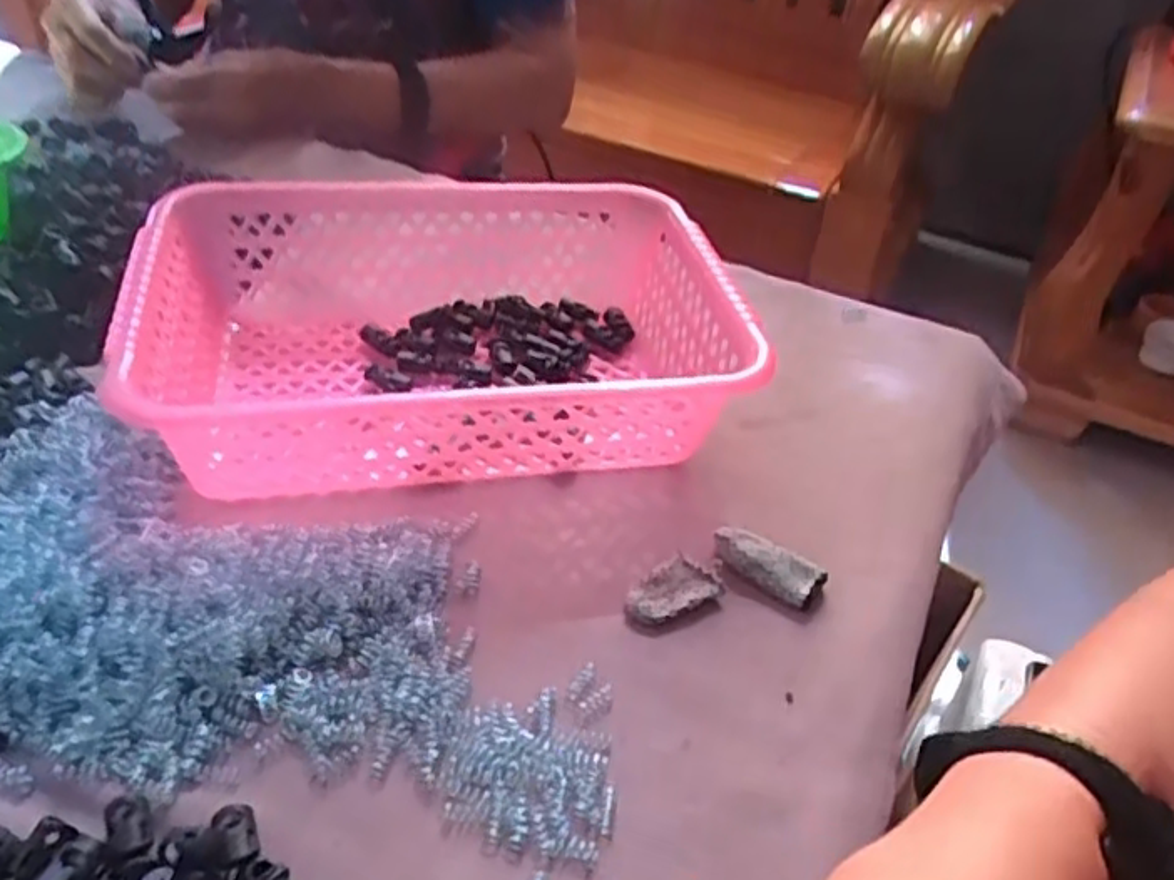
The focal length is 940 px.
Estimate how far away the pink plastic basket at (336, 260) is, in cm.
52.0
